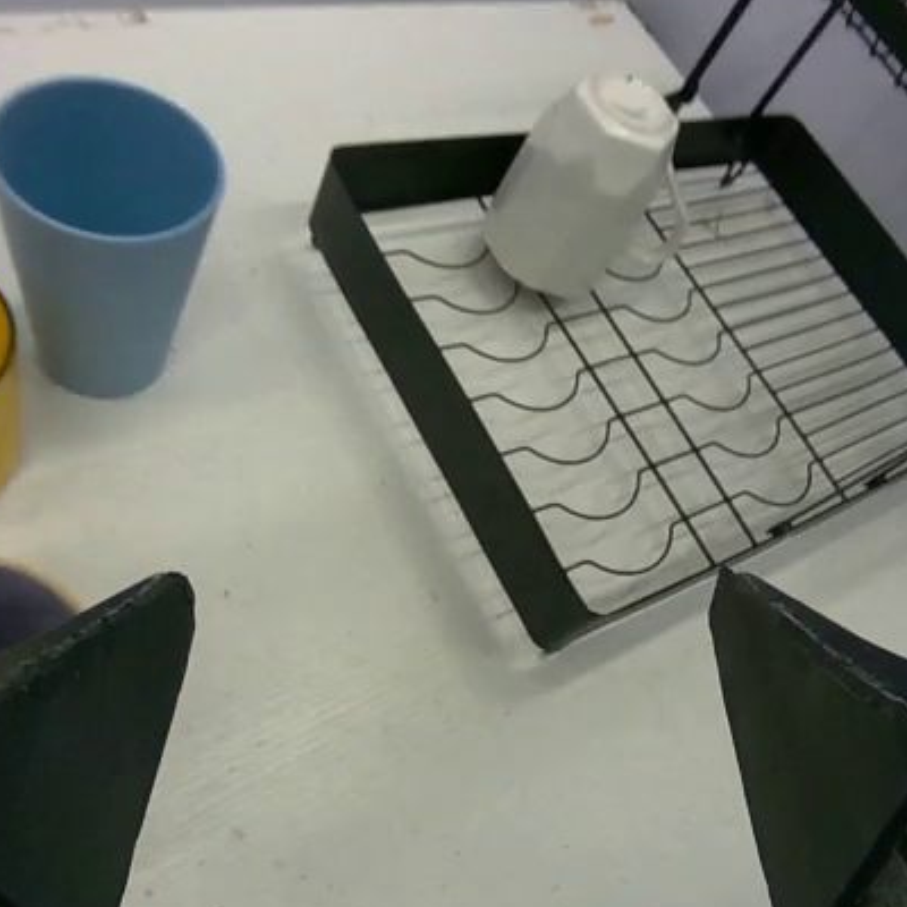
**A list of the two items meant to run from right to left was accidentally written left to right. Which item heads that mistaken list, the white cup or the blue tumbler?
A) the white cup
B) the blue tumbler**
B) the blue tumbler

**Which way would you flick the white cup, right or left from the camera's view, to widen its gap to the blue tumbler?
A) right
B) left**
A) right

